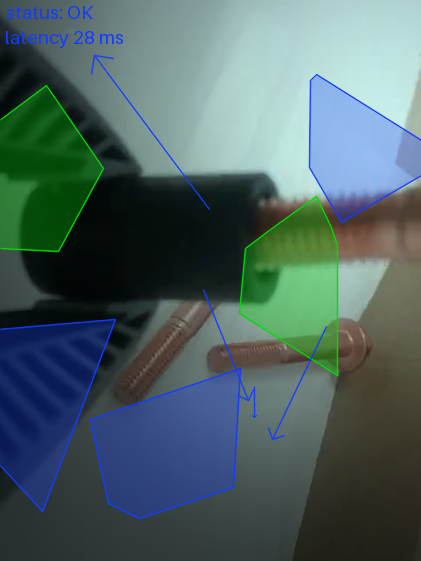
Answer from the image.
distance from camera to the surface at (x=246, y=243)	7 centimetres.
